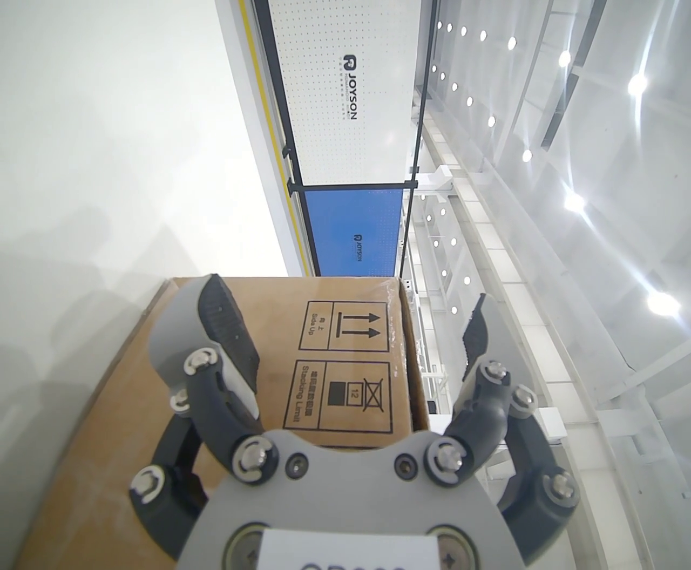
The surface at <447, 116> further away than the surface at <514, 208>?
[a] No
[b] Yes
[b] Yes
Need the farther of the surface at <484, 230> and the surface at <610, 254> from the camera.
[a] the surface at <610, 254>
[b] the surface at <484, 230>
[b] the surface at <484, 230>
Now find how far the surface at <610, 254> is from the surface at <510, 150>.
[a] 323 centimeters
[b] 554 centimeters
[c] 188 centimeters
[b] 554 centimeters
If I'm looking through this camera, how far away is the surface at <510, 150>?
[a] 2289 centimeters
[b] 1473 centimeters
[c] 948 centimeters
[c] 948 centimeters
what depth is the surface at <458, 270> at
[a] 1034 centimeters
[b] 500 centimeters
[a] 1034 centimeters
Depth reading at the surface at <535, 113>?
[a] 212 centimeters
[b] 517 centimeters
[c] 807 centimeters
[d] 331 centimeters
[c] 807 centimeters
